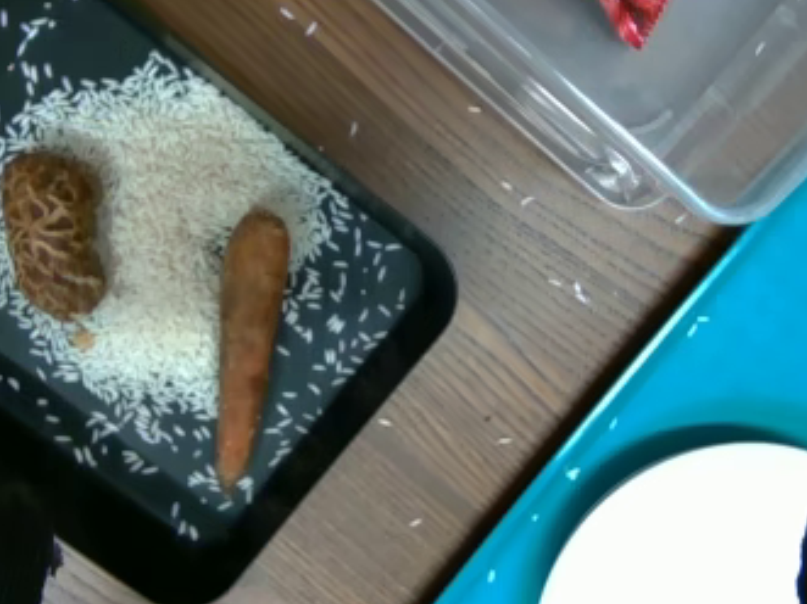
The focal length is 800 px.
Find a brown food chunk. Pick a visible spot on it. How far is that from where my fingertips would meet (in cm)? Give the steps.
Where the fingertips would meet: pixel (419, 528), depth ≈ 9.5 cm
Brown food chunk: pixel (47, 183), depth ≈ 30.9 cm
Ahead = object depth − fingertip depth = 30.9 − 9.5 = 21.4 cm
Right of the fingertips ≈ -14.8 cm
Down from the fingertips ≈ -5.9 cm
Total distance = √(ahead² + right² + down²) = √(21.4² + (-14.8)² + (-5.9)²) = 26.7 cm
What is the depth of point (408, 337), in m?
0.353
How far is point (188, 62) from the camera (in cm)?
32.9
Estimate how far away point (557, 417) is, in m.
0.368
